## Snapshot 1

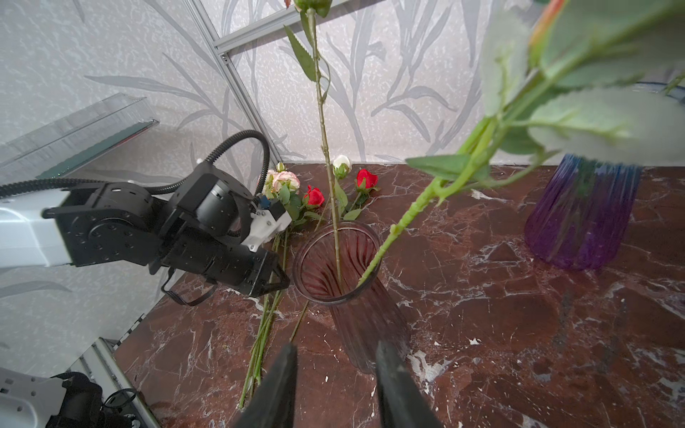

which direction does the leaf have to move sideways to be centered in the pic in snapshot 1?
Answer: Left
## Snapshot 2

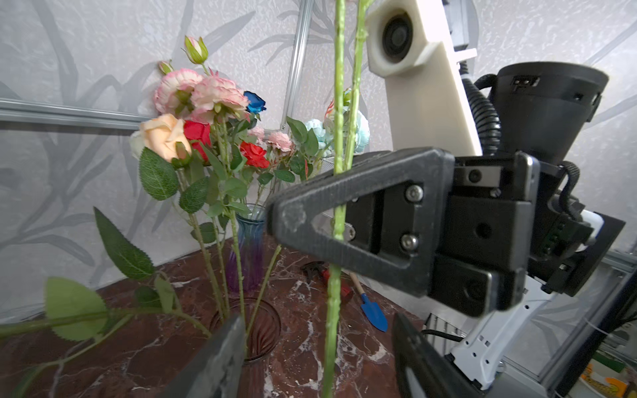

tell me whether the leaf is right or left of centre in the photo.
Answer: Left
